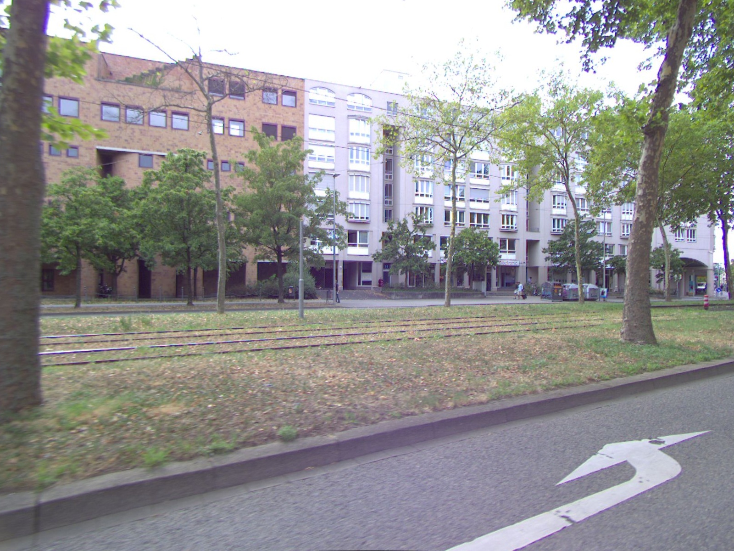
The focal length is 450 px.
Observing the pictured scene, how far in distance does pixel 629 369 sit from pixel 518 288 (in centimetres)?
3898

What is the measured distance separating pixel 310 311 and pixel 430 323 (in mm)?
4907

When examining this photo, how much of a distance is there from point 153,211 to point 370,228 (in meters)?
22.7

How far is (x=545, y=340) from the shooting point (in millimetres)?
9208

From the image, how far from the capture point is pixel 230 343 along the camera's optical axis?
9577 mm

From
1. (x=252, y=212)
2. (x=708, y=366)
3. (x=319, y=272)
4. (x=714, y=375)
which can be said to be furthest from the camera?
(x=319, y=272)

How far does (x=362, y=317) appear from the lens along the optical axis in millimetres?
15889

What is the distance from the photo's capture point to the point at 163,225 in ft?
89.4

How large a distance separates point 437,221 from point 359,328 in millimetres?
38196

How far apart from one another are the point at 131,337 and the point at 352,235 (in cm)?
3873

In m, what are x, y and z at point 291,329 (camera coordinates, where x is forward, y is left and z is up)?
(11.75, 1.94, -1.36)

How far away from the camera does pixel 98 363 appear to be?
722cm

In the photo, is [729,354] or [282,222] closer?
[729,354]

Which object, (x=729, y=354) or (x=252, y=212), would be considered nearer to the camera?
(x=729, y=354)

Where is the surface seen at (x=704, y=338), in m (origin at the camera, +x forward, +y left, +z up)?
(9.25, -7.01, -1.26)

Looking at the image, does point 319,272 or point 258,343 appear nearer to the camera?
point 258,343

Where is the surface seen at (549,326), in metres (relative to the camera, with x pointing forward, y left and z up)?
(12.47, -5.09, -1.36)

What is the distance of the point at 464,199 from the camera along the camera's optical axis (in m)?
50.1

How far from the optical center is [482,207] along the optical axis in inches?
1998

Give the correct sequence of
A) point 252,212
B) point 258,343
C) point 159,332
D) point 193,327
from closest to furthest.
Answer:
point 258,343 → point 159,332 → point 193,327 → point 252,212

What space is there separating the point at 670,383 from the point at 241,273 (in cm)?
4259

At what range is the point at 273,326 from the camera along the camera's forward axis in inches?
517

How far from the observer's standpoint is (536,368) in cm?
633
